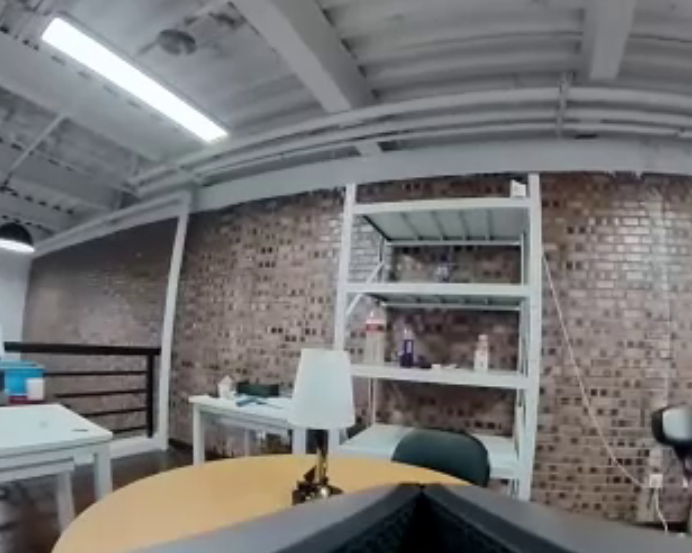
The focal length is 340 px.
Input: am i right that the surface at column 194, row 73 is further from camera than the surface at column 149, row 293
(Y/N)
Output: N
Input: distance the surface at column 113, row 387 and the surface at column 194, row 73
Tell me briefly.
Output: Straight line: 10.9 ft.
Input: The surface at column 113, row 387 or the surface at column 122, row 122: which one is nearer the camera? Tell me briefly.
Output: That's the surface at column 122, row 122.
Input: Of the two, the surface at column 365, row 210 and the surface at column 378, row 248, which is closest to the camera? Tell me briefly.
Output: It's the surface at column 365, row 210.
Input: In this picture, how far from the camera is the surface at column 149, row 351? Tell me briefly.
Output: The surface at column 149, row 351 sits about 10.3 ft away.
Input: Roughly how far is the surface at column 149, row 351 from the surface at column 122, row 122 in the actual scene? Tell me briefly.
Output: Around 6.9 ft, point to point.
